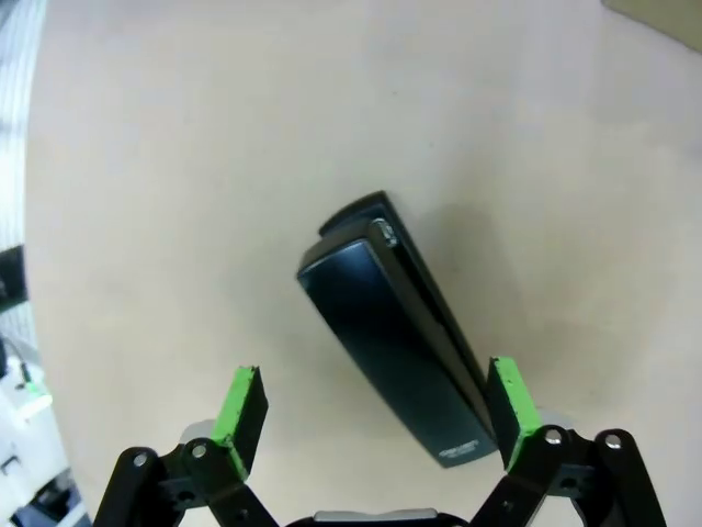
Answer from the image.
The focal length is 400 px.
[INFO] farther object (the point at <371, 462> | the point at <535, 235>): the point at <371, 462>
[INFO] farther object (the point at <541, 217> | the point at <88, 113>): the point at <88, 113>
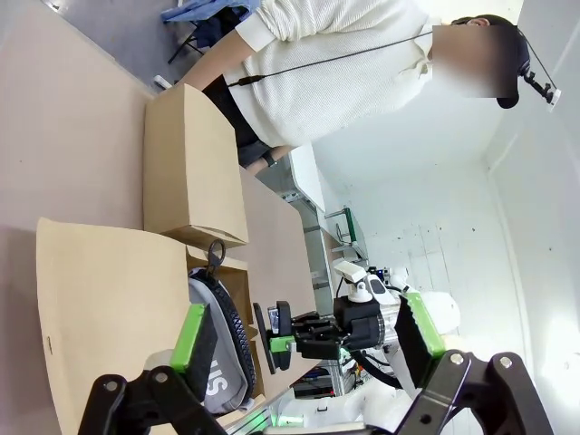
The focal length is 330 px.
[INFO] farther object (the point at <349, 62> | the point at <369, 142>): the point at <369, 142>
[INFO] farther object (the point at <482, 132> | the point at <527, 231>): the point at <482, 132>
